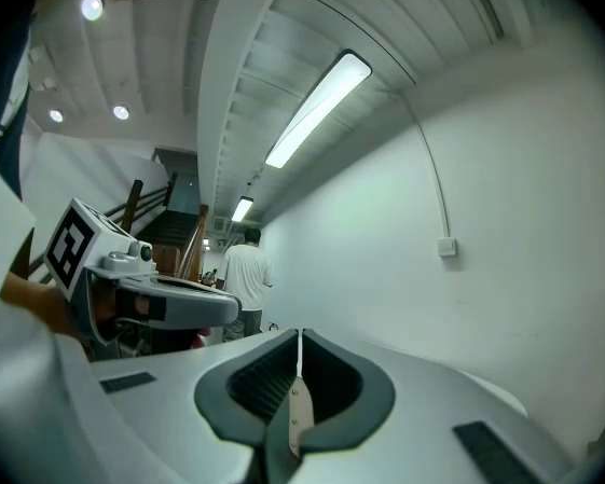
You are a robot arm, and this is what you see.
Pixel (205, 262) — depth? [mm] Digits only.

4962

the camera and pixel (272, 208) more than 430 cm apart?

no

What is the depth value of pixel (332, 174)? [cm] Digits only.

164

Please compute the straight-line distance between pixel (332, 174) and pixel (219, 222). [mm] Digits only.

3565

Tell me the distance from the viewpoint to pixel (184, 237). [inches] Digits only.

141

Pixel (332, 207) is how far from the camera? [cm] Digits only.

156

